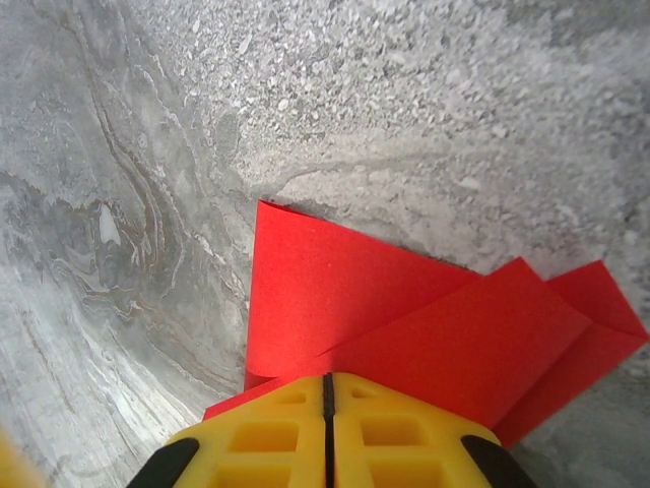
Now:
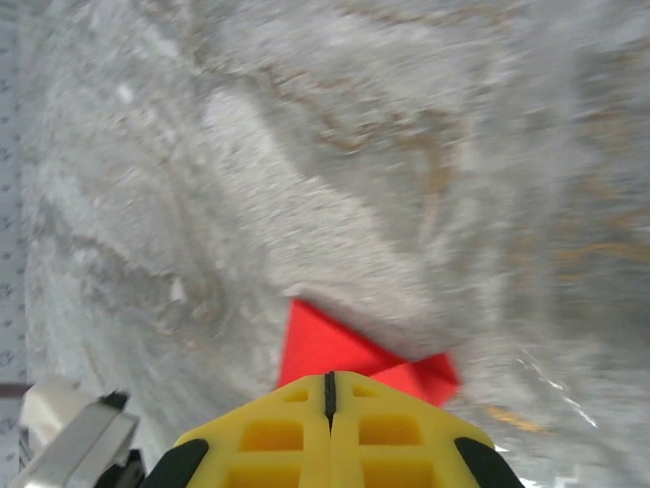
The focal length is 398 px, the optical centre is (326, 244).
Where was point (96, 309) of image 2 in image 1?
[24, 266]
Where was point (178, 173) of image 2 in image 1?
[84, 34]
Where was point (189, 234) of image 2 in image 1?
[111, 132]
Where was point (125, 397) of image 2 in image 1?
moved
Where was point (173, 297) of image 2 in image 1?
[104, 237]
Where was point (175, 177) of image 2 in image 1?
[80, 42]
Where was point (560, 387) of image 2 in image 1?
out of view
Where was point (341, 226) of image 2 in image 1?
[394, 24]
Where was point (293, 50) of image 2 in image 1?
out of view
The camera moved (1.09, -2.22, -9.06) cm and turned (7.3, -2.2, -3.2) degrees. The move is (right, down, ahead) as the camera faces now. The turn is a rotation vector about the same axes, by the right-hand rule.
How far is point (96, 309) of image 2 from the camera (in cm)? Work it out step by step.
In image 1: (24, 266)
Lens distortion: small
With the camera's turn undone = (24, 266) rotated by (-7.3, 2.2, 3.2) degrees = (42, 300)
Shift in x = 42 - 96 = -54 px
Pixels from centre = 42 - 326 = -284 px
Depth = (focal length · move right - pixels from centre · move ahead) / shift = (398 · 1.09 - (-284) · (-9.06)) / (-54) = (433.82 - 2573.04) / (-54) = -2139.22 / (-54) = 39.6 cm
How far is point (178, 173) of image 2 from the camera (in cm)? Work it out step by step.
In image 1: (84, 34)
Lens distortion: small
With the camera's turn undone = (84, 34) rotated by (-7.3, 2.2, 3.2) degrees = (127, 87)
Shift in y = 87 - 173 = -86 px
Pixels from centre = 87 - 244 = -157 px
Depth = (focal length · move down - pixels from centre · move ahead) / shift = (398 · (-2.22) - (-157) · (-9.06)) / (-86) = (-883.56 - 1422.42) / (-86) = -2305.98 / (-86) = 26.8 cm
